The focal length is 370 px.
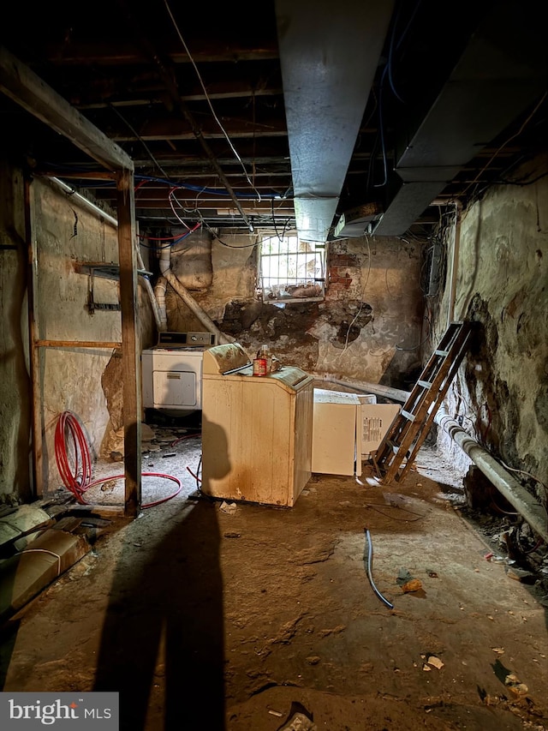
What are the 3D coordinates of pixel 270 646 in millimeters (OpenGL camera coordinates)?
(-16, -1169, -1560)

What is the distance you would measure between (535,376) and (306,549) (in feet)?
5.84

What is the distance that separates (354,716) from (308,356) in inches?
164

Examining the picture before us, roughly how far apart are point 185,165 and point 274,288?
230cm

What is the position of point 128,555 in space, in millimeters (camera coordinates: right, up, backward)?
(-847, -1103, -2174)

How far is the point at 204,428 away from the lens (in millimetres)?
2877

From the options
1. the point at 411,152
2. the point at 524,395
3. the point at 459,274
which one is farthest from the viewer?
the point at 459,274

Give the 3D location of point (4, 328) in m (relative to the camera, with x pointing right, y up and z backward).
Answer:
(-1.78, 0.24, -2.48)

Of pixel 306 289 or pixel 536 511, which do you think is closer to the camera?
pixel 536 511

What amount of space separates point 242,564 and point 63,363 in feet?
7.30

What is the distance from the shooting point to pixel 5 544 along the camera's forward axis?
6.82 feet

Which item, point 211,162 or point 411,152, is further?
point 211,162

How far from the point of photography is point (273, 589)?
6.28 feet

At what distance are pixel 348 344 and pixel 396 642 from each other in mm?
3887

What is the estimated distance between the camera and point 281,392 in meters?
2.66

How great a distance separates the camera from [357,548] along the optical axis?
2.29 meters

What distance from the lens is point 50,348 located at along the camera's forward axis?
9.73ft

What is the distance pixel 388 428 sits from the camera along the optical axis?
3.71m

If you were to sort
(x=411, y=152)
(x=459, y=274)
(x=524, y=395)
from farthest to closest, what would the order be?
(x=459, y=274), (x=524, y=395), (x=411, y=152)

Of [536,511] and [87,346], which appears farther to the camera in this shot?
[87,346]

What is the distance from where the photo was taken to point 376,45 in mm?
1320

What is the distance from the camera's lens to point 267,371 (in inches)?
111

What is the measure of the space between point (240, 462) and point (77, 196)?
2.63 meters
